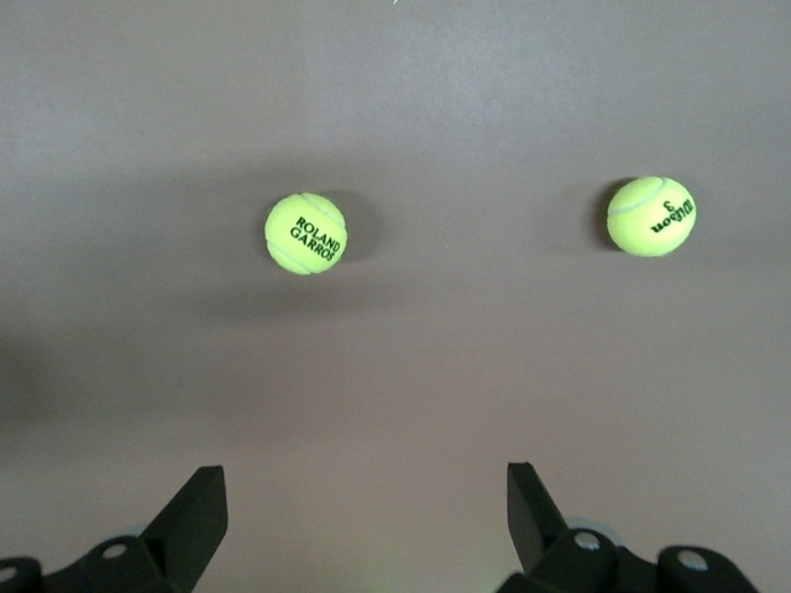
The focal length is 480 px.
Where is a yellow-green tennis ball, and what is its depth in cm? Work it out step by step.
Position in the image: (651, 213)
Edge pixels: (651, 177), (651, 256)
Size in the image = 256 − 177 = 79 px
Real size ≈ 6.6 cm
Distance = focal length × real size / size in the image = 480 × 6.6 / 79 = 40.1 cm
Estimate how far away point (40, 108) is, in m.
0.395
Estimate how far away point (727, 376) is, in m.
0.507
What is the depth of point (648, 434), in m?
0.530
